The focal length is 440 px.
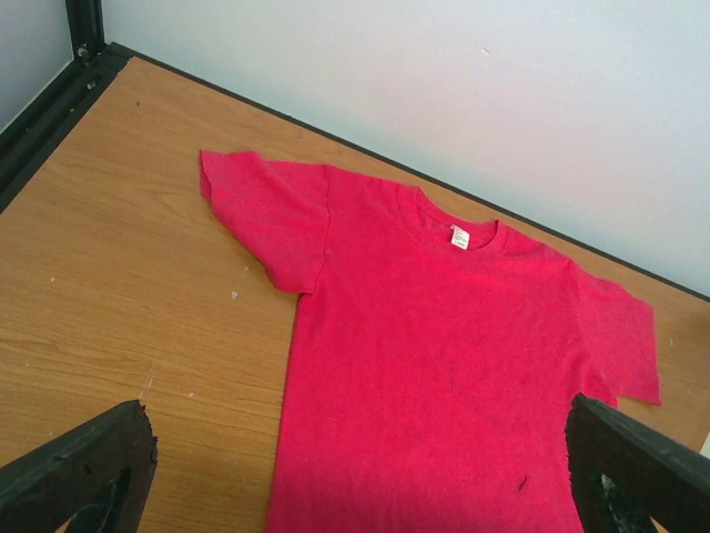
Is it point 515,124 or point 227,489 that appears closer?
point 227,489

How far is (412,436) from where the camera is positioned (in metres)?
0.438

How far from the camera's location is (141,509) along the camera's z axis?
0.295 feet

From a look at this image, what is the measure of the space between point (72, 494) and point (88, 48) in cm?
66.6

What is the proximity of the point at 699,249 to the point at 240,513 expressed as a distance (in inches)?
32.45

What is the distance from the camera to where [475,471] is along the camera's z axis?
445mm

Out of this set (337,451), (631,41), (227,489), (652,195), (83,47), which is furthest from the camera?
(652,195)

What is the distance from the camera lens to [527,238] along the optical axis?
670mm

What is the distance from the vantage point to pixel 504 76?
1.772 ft

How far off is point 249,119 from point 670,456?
0.597 m

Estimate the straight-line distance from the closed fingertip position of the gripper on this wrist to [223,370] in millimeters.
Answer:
336

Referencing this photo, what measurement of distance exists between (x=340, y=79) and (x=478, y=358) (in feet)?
1.320

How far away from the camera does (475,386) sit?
19.63 inches

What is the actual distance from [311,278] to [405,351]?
133 mm

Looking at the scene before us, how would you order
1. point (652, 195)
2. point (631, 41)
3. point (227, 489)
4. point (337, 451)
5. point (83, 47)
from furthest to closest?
point (652, 195) → point (83, 47) → point (631, 41) → point (337, 451) → point (227, 489)

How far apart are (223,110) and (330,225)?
0.218 m

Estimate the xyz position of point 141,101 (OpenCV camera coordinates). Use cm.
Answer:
(-25.9, -20.5, 53.0)

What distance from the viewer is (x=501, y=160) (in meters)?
0.647

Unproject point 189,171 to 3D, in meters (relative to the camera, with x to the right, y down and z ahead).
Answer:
(-0.189, -0.112, 0.504)

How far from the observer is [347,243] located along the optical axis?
52.9cm

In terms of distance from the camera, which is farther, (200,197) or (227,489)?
(200,197)

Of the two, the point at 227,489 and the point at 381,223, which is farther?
the point at 381,223

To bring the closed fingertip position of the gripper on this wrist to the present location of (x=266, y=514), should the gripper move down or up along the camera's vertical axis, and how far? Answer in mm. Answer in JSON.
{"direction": "down", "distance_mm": 169}

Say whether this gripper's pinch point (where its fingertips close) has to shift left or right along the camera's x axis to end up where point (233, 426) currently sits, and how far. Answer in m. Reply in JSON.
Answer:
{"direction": "left", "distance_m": 0.105}

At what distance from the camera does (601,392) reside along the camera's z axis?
563mm

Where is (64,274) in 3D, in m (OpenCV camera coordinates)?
(-0.261, 0.006, 0.392)

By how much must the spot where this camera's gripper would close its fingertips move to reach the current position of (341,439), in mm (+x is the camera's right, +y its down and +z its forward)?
(-11, 127, 315)
